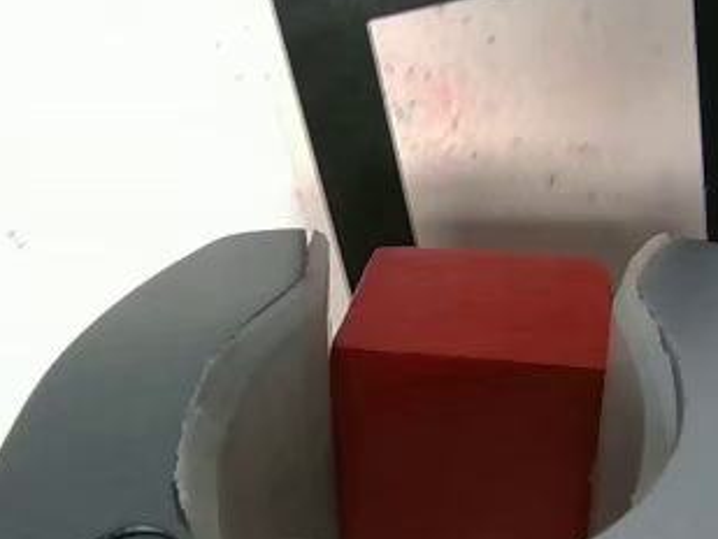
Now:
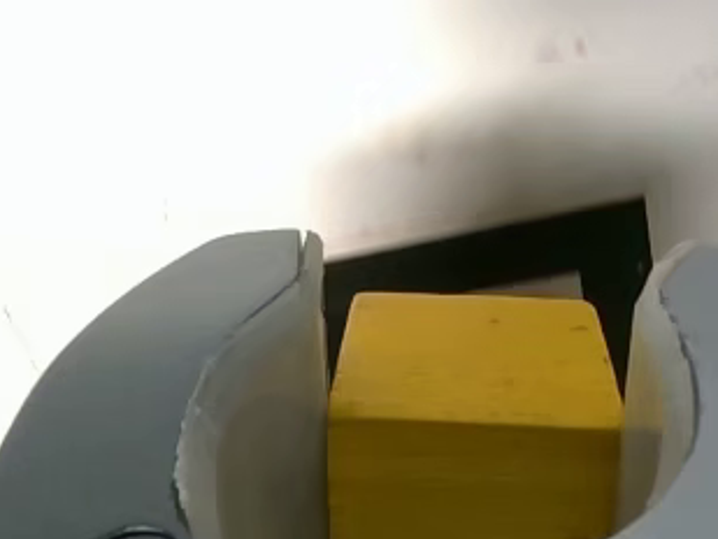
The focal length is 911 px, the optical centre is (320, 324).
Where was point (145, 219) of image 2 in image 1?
out of view
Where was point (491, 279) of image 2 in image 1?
out of view
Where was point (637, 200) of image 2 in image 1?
out of view
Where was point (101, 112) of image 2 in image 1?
out of view
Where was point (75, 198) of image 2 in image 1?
out of view
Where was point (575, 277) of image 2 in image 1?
out of view
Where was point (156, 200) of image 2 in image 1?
out of view
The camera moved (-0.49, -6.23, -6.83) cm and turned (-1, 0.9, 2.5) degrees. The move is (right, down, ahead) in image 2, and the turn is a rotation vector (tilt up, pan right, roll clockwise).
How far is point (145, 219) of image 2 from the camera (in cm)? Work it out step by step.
Match in image 1: out of view, so can't triangulate
Estimated depth ~ 24.0 cm
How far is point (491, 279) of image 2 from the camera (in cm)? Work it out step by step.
Match in image 1: out of view, so can't triangulate
Estimated depth ~ 23.8 cm
